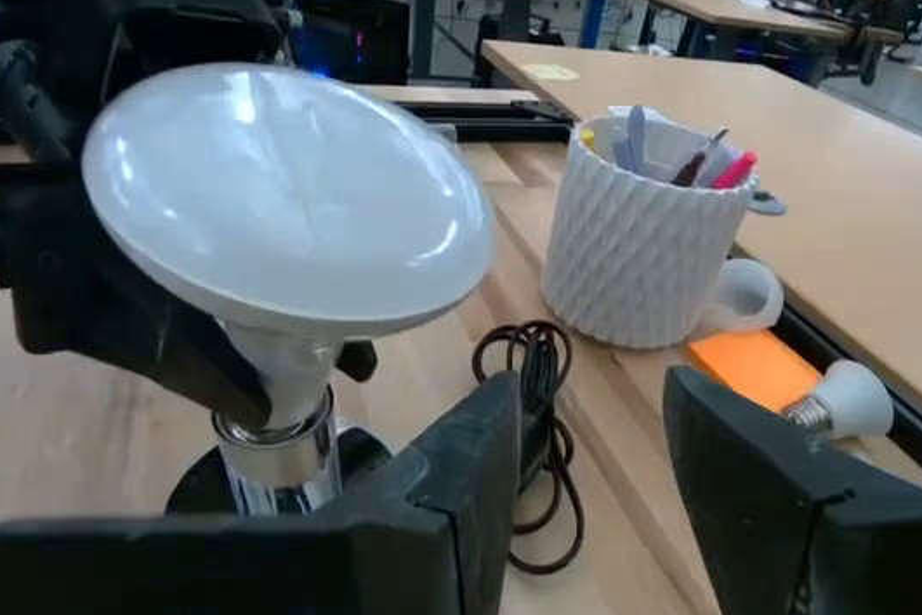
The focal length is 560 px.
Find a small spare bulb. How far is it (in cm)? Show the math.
Position in the image: (844, 409)
Edge pixels: (817, 384), (871, 435)
Size in pixels = √((871 - 817)² + (435 - 384)²) = 74 px
Physical size ≈ 4.1 cm
Distance = focal length × physical size / size in pixels = 560 × 4.1 / 74 = 31.0 cm
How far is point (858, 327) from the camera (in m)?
0.465
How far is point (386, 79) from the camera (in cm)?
237.2
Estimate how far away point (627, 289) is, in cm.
34.7
